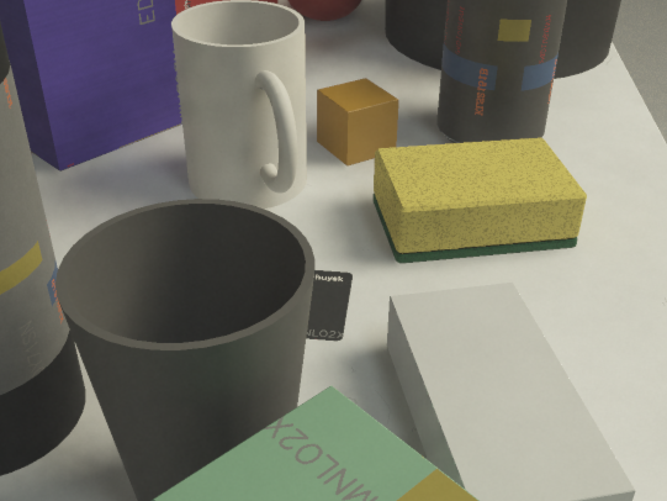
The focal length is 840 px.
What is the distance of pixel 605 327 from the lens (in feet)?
1.335

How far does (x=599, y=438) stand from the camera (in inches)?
12.13

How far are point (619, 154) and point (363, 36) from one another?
263 mm

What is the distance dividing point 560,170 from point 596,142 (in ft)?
0.393

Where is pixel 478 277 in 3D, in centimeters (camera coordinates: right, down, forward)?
(7.7, 1.4, 44.0)

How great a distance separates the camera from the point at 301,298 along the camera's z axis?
0.250 m

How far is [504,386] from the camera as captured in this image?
0.331m

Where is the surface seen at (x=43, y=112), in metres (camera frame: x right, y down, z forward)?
(-0.171, -0.081, 0.506)

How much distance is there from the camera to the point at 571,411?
1.048 feet

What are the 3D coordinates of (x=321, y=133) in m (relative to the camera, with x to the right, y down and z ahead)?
(-0.008, -0.076, 0.552)

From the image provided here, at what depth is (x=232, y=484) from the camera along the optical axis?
230 mm

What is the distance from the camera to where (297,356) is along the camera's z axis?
26.7cm

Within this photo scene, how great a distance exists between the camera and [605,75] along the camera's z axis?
0.658 meters

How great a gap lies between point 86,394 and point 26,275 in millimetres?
86

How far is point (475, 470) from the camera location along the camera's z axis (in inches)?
11.65
